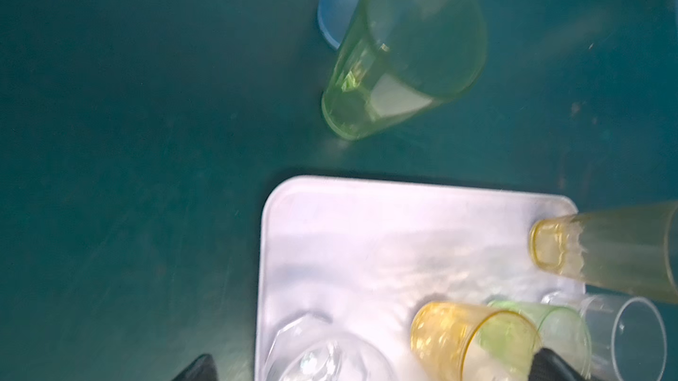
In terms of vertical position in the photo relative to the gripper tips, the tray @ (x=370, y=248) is further up.
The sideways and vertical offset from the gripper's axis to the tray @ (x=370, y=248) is 0.2 cm to the right and 9.7 cm down.
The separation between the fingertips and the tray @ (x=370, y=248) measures 20.4 cm.
